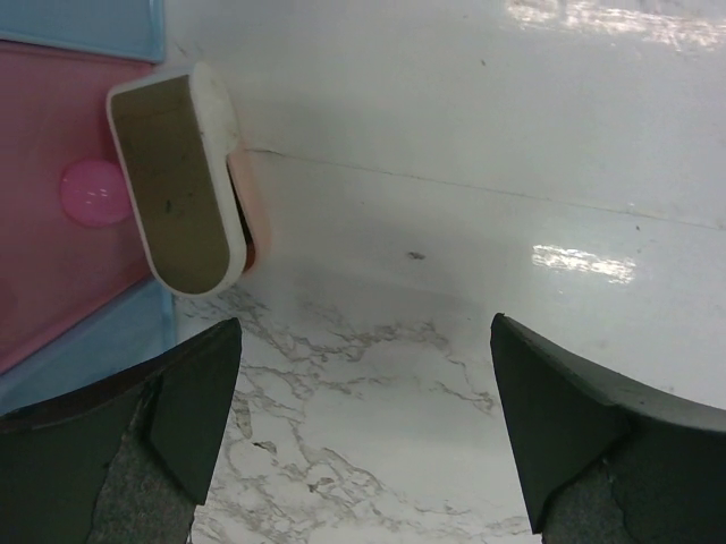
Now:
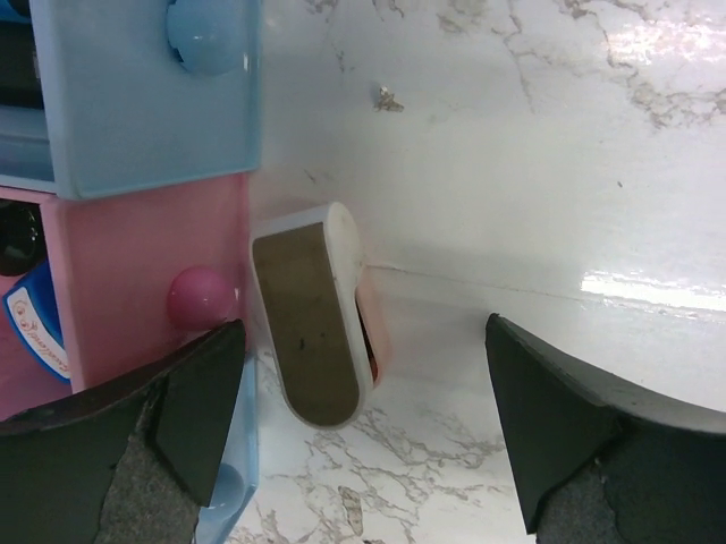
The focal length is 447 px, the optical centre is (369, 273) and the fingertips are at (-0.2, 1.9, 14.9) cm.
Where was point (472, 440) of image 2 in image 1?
[352, 332]
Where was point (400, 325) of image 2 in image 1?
[282, 214]
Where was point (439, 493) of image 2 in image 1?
[324, 389]
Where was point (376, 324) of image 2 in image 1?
[253, 205]
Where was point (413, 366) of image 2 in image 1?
[294, 256]
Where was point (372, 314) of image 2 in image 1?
[249, 192]
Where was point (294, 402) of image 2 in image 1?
[160, 269]
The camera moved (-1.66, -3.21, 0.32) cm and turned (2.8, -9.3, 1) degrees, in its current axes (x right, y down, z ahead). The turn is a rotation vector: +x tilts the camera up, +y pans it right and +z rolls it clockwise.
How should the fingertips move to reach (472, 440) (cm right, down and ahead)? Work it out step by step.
Same point in image 1: (352, 332)
Lens distortion: small
Corrected for the turn = (352, 332) rotated by (-2.8, 9.3, -1) degrees = (426, 355)
Disparity in y = 355 − 440 = -85 px
Pixels from centre = 355 − 273 = 82 px
Depth = (focal length × move down − pixels from centre × move ahead) ÷ disparity = (447 × (-3.21) − 82 × 0.32) ÷ (-85) = (-1434.87 − 26.24) ÷ (-85) = -1461.11 ÷ (-85) = 17.2 cm
Right of the camera = (x − centre x) × depth ÷ focal length = (472 − 369) × 17.2 ÷ 447 = 4.0 cm
Down from the camera = (y − centre y) × depth ÷ focal length = (440 − 273) × 17.2 ÷ 447 = 6.4 cm
Offset = (right, down, depth) − fingertips = (4.0, 6.4, 17.2) − (-0.2, 1.9, 14.9) = (4.2, 4.5, 2.3) cm
Would closing now pinch that exact spot? no
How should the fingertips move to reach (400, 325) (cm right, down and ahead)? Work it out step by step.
Same point in image 1: (282, 214)
Lens distortion: small
Corrected for the turn = (282, 214) rotated by (-2.8, 9.3, -1) degrees = (355, 238)
Disparity in y = 238 − 325 = -87 px
Pixels from centre = 238 − 273 = -35 px
Depth = (focal length × move down − pixels from centre × move ahead) ÷ disparity = (447 × (-3.21) − (-35) × 0.32) ÷ (-87) = (-1434.87 − (-11.2)) ÷ (-87) = -1423.67 ÷ (-87) = 16.4 cm
Right of the camera = (x − centre x) × depth ÷ focal length = (400 − 369) × 16.4 ÷ 447 = 1.1 cm
Down from the camera = (y − centre y) × depth ÷ focal length = (325 − 273) × 16.4 ÷ 447 = 1.9 cm
Offset = (right, down, depth) − fingertips = (1.1, 1.9, 16.4) − (-0.2, 1.9, 14.9) = (1.3, 0.0, 1.5) cm
Would closing now pinch that exact spot? maybe
